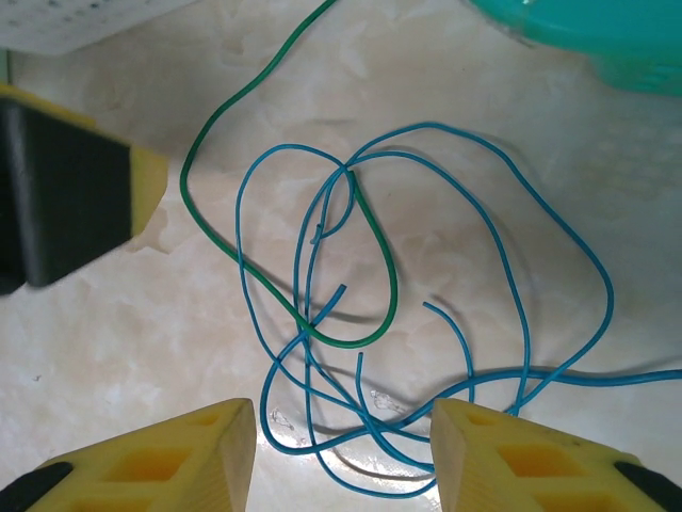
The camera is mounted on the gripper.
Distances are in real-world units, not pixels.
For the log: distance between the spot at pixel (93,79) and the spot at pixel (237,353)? 7.5 in.
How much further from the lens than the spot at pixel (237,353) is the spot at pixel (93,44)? 1.9 in.
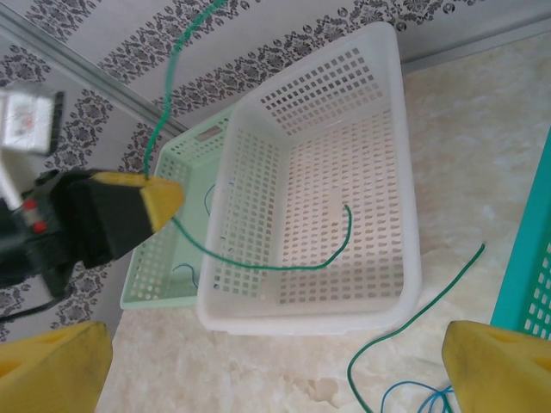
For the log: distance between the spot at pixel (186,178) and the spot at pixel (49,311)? 15.0 in.
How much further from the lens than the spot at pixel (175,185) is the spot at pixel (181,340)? 11.7 in.
